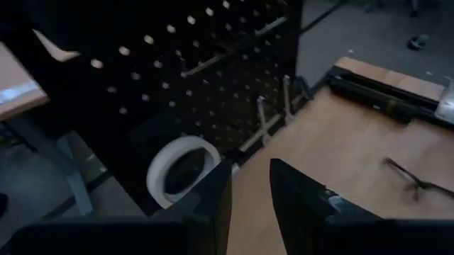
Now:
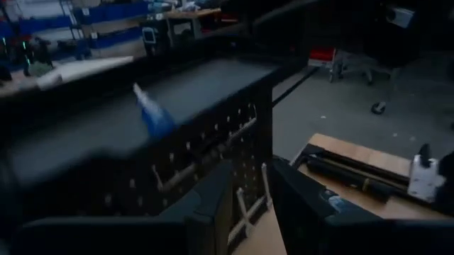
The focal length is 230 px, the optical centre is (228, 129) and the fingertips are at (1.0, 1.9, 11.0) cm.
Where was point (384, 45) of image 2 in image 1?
out of view
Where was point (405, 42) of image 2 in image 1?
out of view
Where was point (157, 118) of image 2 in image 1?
out of view
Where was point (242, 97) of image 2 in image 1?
out of view
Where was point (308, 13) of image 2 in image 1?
out of view
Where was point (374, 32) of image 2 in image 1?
out of view
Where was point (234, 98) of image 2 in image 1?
out of view
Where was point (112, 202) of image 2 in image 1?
[139, 80]
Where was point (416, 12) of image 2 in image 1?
out of view
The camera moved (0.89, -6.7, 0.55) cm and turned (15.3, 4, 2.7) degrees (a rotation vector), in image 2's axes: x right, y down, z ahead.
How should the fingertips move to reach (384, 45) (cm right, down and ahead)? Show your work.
Same point in image 1: out of view, so can't triangulate
Depth by eye ≈ 17.1 cm
Right of the camera = (x - centre x) × depth / focal length = (384 - 228) × 17.1 / 230 = 11.6 cm
Down from the camera = (y - centre y) × depth / focal length = (45 - 129) × 17.1 / 230 = -6.2 cm
Offset = (right, down, depth) - fingertips = (11.6, -6.2, 17.1) - (1.0, 1.9, 11.0) = (10.6, -8.1, 6.1) cm
Is that point where the fingertips would close? no
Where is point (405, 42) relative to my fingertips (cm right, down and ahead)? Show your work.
Same point in image 1: out of view, so can't triangulate
Depth by eye ≈ 16.2 cm
Right of the camera ≈ 12.6 cm
Down from the camera ≈ -6.2 cm
Offset = (right, down, depth) - fingertips = (12.6, -6.2, 16.2) - (1.0, 1.9, 11.0) = (11.6, -8.1, 5.2) cm
Is that point where the fingertips would close? no
